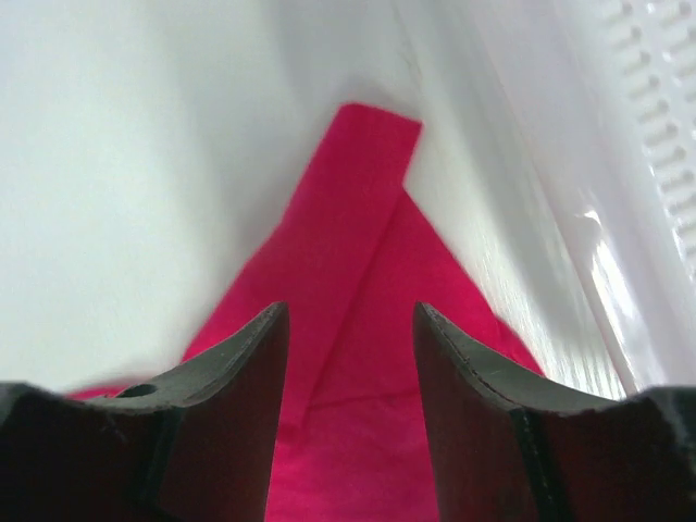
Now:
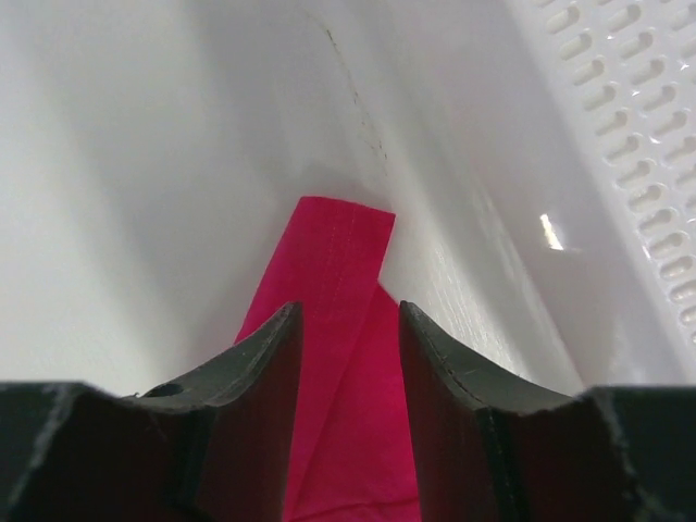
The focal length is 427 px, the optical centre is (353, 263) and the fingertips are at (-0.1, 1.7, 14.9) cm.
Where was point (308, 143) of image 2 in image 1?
[350, 56]
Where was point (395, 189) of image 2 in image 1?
[424, 100]
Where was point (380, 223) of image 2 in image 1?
[407, 131]
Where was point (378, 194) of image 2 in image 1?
[409, 103]
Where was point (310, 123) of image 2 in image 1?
[353, 39]
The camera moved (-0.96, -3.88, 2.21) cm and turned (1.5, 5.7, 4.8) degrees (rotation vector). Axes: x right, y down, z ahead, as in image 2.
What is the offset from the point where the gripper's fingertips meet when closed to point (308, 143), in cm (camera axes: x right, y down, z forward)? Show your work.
In image 1: (350, 56)
Lens distortion: small
With the camera's turn undone = (350, 56) rotated by (-1.5, -5.7, -4.8) degrees = (291, 71)
Disparity in y = 71 - 143 = -72 px
Pixels from centre = 71 - 263 = -192 px
Depth = (focal length * move down - pixels from centre * move ahead) / disparity = (427 * (-3.88) - (-192) * 2.21) / (-72) = (-1656.76 - (-424.32)) / (-72) = -1232.44 / (-72) = 17.1 cm
Right of the camera = (x - centre x) * depth / focal length = (308 - 353) * 17.1 / 427 = -1.8 cm
Down from the camera = (y - centre y) * depth / focal length = (143 - 263) * 17.1 / 427 = -4.8 cm
Offset = (right, down, depth) - fingertips = (-1.8, -4.8, 17.1) - (-0.1, 1.7, 14.9) = (-1.7, -6.5, 2.2) cm
Would closing now pinch that exact spot? no
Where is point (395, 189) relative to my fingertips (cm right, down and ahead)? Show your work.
In image 1: (424, 100)
Lens distortion: small
With the camera's turn undone = (424, 100) rotated by (-1.5, -5.7, -4.8) degrees = (367, 111)
Disparity in y = 111 - 189 = -78 px
Pixels from centre = 111 - 263 = -152 px
Depth = (focal length * move down - pixels from centre * move ahead) / disparity = (427 * (-3.88) - (-152) * 2.21) / (-78) = (-1656.76 - (-335.92)) / (-78) = -1320.84 / (-78) = 16.9 cm
Right of the camera = (x - centre x) * depth / focal length = (395 - 353) * 16.9 / 427 = 1.7 cm
Down from the camera = (y - centre y) * depth / focal length = (189 - 263) * 16.9 / 427 = -2.9 cm
Offset = (right, down, depth) - fingertips = (1.7, -2.9, 16.9) - (-0.1, 1.7, 14.9) = (1.8, -4.6, 2.0) cm
Would closing now pinch that exact spot? no
